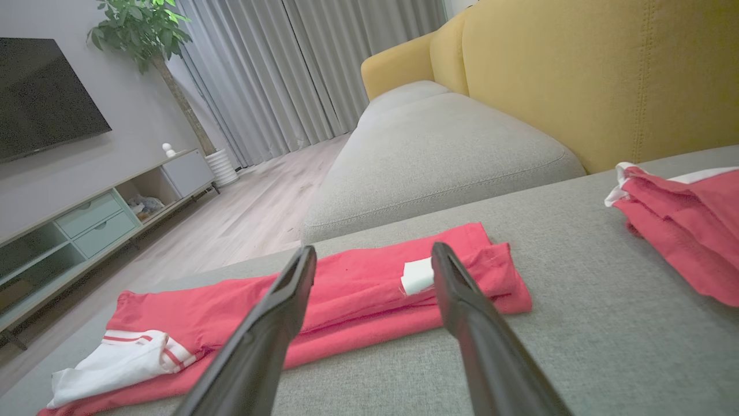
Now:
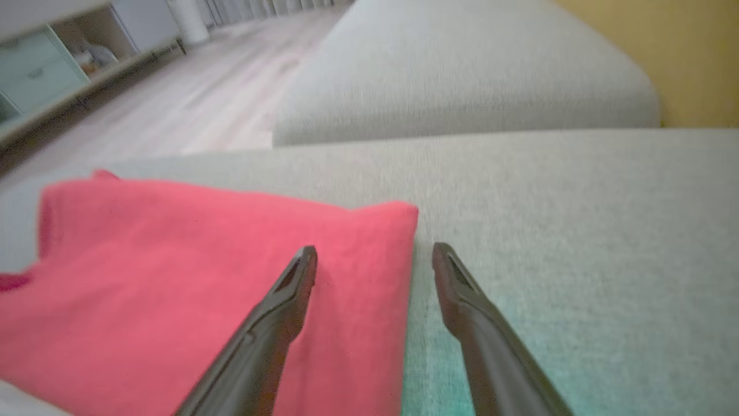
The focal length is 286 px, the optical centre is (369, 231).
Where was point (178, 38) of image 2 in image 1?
[212, 182]
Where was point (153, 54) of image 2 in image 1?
[193, 197]
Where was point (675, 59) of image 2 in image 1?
[578, 130]
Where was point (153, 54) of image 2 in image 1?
[192, 197]
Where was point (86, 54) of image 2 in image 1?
[140, 205]
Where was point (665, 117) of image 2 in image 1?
[588, 167]
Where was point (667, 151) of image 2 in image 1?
[553, 195]
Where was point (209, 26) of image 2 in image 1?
[237, 169]
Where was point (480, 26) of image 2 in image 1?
[438, 139]
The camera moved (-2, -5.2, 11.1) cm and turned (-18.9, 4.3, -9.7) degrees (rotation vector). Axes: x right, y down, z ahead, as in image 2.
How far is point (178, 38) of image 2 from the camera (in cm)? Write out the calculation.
Same point in image 1: (212, 182)
Lens distortion: small
With the camera's turn undone = (212, 182) rotated by (18.9, -4.3, 9.7) degrees = (179, 35)
Disparity in y = 35 - 38 = -3 px, too small to triangulate
Estimated depth: about 229.2 cm
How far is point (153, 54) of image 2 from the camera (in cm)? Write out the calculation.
Same point in image 1: (192, 197)
Lens distortion: too large to triangulate
Estimated depth: about 240.0 cm
